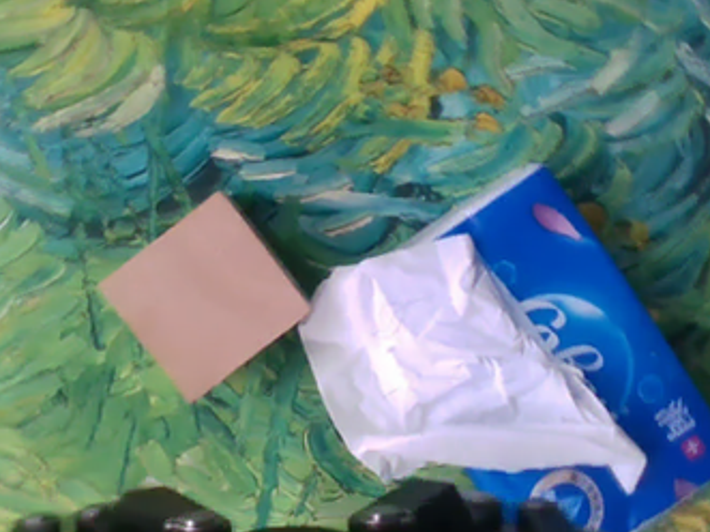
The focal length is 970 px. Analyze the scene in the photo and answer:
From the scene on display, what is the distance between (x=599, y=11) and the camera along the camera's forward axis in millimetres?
432

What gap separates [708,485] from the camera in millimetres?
453

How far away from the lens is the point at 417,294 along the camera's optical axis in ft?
1.274

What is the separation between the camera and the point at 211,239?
36.9 centimetres

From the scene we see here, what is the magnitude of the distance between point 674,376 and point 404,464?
0.384ft

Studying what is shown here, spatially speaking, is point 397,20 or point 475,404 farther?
point 397,20

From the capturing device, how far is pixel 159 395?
0.423 m

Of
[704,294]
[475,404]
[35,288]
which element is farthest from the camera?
[704,294]

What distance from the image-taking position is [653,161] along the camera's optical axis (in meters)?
0.439

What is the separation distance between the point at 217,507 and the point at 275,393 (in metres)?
0.056

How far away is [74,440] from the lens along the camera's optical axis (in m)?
0.420

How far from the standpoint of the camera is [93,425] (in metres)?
0.421

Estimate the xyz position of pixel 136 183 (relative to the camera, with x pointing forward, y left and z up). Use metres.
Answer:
(0.417, 0.096, 0.036)

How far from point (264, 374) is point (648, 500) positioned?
0.548ft

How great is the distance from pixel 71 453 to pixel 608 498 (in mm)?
226

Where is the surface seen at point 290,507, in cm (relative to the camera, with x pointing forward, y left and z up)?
(42.9, 2.8, -10.6)

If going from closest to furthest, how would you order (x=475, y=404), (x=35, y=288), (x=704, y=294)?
(x=475, y=404), (x=35, y=288), (x=704, y=294)

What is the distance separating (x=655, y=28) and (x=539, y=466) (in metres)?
0.199

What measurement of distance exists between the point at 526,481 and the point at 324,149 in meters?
0.163

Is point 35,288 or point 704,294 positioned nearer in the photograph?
point 35,288

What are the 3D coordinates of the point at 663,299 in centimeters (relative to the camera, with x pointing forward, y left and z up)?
(44.5, -13.8, -1.5)

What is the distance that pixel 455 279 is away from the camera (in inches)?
15.25

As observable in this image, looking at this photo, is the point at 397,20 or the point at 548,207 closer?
the point at 548,207
